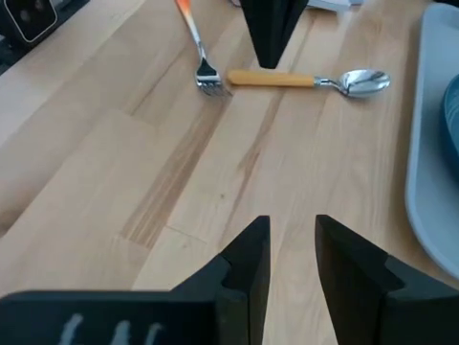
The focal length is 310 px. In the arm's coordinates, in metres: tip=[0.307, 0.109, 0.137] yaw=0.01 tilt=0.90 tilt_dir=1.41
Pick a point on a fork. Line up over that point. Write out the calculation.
Fork: at (205, 69)
Spot straight below the gripper: (234, 294)
Offset right in the picture ≈ -0.041 m
Offset up in the picture ≈ 0.209 m
Picture right, in the arm's axes = (cos(yaw), sin(yaw)) = (cos(0.01), sin(0.01)) = (1.000, 0.010)
Picture up, in the arm's axes = (-sin(yaw), cos(yaw)) = (-0.010, 1.000)
Move = offset right × picture right + offset up × picture up = -0.041 × (1.000, 0.010) + 0.209 × (-0.010, 1.000) = (-0.043, 0.209) m
New position = tip + move = (0.307, 0.109) + (-0.043, 0.209) = (0.264, 0.318) m
Distance to move = √((-0.043)² + 0.209²) = 0.213 m
Lined up before moving (within 0.02 m)? 0.213 ≥ 0.02, so no
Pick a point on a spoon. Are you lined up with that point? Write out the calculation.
Spoon: at (310, 80)
Spot straight below the gripper: (234, 294)
Offset right in the picture ≈ 0.072 m
Offset up in the picture ≈ 0.219 m
Picture right, in the arm's axes = (cos(yaw), sin(yaw)) = (cos(0.01), sin(0.01)) = (1.000, 0.010)
Picture up, in the arm's axes = (-sin(yaw), cos(yaw)) = (-0.010, 1.000)
Move = offset right × picture right + offset up × picture up = 0.072 × (1.000, 0.010) + 0.219 × (-0.010, 1.000) = (0.070, 0.220) m
New position = tip + move = (0.307, 0.109) + (0.070, 0.220) = (0.377, 0.329) m
Distance to move = √(0.070² + 0.220²) = 0.231 m
Lined up (within 0.02 m)? 0.231 ≥ 0.02, so no
